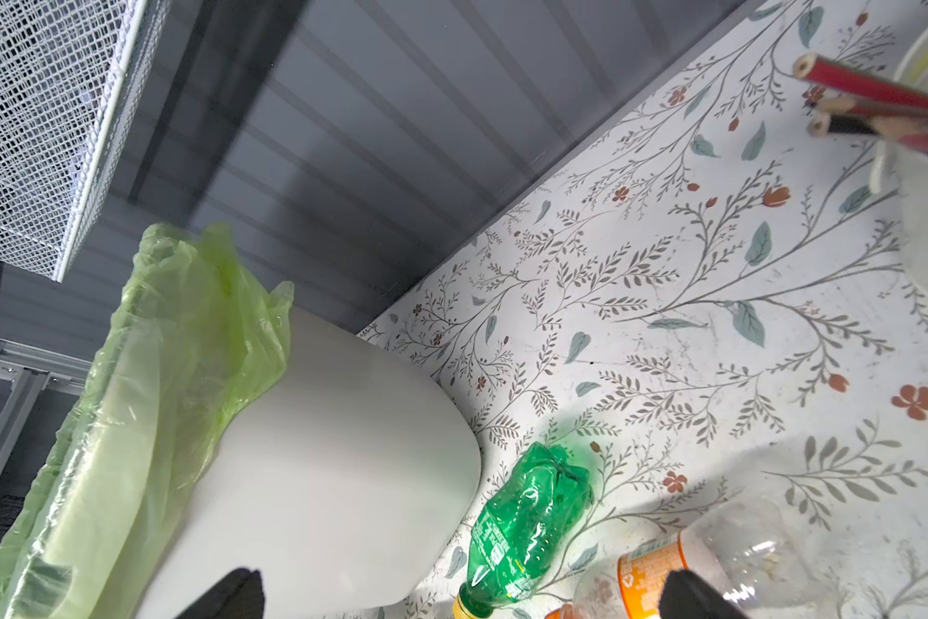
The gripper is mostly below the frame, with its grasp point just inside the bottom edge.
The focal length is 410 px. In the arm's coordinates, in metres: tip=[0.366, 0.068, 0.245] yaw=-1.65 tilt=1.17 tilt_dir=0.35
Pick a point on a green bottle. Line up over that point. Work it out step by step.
Green bottle: pixel (527, 517)
Spot straight below the gripper: (737, 600)
Gap right in the picture ≈ -0.115 m
Gap up in the picture ≈ 0.053 m
Picture right, in the arm's axes = (cos(yaw), sin(yaw)) = (cos(-1.65), sin(-1.65)) = (-0.079, -0.997)
Picture up, in the arm's axes = (-sin(yaw), cos(yaw)) = (0.997, -0.079)
Move = gap right · picture right + gap up · picture up = -0.115 · (-0.079, -0.997) + 0.053 · (0.997, -0.079) = (0.062, 0.110) m
Target = tip + move = (0.366, 0.068) + (0.062, 0.110) = (0.428, 0.178) m
Distance to move = √(0.062² + 0.110²) = 0.126 m
Lined up to begin with (within 0.02 m)? 0.126 ≥ 0.02, so no
